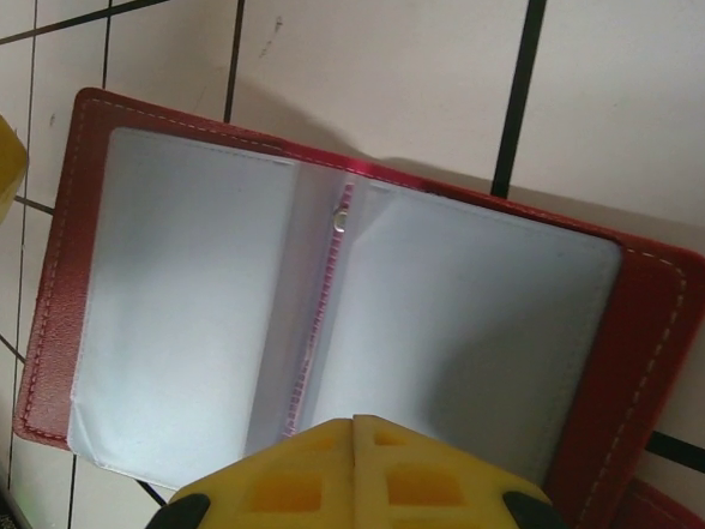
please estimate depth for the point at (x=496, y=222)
Looks like 9.3 centimeters.
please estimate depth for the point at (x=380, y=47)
Looks like 12.1 centimeters.
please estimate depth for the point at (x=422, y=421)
Looks like 10.3 centimeters.
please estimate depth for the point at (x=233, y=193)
Looks like 11.6 centimeters.
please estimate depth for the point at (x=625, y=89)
Looks like 8.7 centimeters.
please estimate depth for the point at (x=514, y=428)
Looks like 9.4 centimeters.
